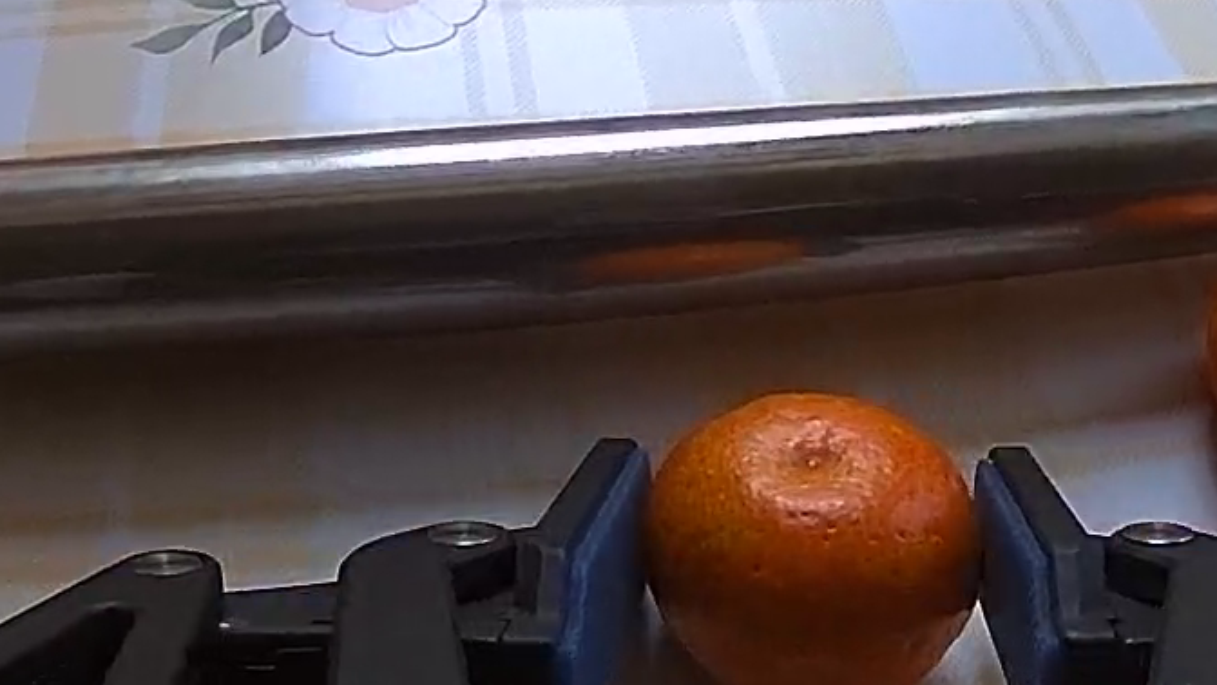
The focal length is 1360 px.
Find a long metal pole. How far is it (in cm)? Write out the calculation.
Pixel: (785, 198)
Edges: (779, 110), (791, 294)
Apparent span = √((791 - 779)² + (294 - 110)²) = 184 px
True span ≈ 2.6 cm
Depth = focal length · true span / apparent span = 1360 · 2.6 / 184 = 19.2 cm
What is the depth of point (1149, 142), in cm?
20.0
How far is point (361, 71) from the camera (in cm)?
21.8
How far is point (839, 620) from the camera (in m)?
0.13
